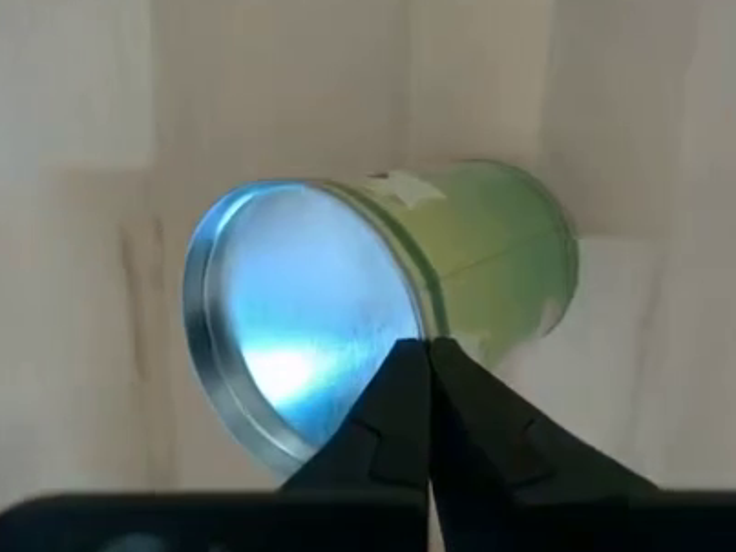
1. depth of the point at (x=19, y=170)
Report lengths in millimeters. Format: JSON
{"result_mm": 231}
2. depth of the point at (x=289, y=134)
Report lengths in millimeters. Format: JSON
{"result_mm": 217}
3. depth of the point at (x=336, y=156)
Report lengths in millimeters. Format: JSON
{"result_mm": 217}
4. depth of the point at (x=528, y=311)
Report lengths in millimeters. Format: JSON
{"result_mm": 174}
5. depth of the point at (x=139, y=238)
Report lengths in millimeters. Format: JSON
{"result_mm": 232}
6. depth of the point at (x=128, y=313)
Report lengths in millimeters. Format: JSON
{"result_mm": 240}
